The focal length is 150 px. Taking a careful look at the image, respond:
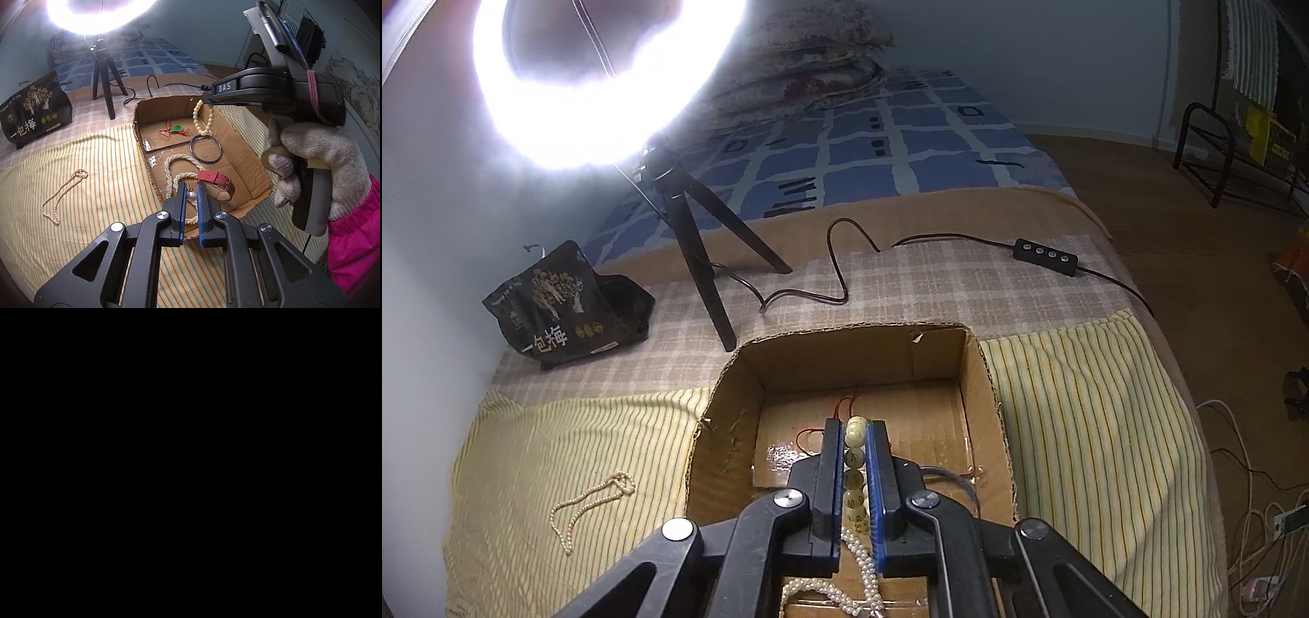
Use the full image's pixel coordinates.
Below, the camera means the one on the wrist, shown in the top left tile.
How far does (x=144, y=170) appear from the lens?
251 millimetres

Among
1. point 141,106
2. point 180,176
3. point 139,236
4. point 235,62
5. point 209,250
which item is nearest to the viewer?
point 139,236

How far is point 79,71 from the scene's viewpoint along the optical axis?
488 millimetres

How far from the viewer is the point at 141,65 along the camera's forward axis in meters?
0.59

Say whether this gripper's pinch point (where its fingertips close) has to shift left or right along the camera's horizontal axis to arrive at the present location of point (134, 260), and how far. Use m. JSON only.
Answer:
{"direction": "left", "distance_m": 0.023}

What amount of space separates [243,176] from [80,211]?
12.00 inches

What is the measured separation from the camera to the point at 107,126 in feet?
0.99

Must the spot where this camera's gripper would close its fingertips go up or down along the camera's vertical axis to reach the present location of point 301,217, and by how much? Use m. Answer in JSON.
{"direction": "down", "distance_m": 0.025}

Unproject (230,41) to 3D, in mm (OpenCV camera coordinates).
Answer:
(524, -1424, 1484)

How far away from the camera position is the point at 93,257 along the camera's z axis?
43mm

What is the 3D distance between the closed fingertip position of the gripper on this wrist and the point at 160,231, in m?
0.06

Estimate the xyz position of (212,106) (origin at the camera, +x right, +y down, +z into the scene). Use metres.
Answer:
(0.034, -0.068, 0.221)

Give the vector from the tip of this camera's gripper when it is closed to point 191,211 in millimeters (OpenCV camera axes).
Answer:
(3, 63, 86)

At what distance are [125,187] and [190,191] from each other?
0.11m

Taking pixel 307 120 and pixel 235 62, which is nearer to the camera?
pixel 307 120

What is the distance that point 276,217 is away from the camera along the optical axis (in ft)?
0.76

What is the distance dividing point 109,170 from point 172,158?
0.12 metres

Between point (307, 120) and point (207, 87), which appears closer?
point (307, 120)

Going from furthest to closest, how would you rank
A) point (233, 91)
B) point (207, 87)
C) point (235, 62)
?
point (235, 62), point (207, 87), point (233, 91)

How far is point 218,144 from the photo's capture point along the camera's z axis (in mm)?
315

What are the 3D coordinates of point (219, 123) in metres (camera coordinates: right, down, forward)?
(0.063, -0.057, 0.307)

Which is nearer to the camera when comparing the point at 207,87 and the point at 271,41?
the point at 271,41

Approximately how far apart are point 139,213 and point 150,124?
0.623 feet

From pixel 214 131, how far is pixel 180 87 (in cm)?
23.3

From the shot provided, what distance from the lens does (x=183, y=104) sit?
329 millimetres

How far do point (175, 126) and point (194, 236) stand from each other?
24.2cm

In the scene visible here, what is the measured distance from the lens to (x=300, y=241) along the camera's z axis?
0.662 ft
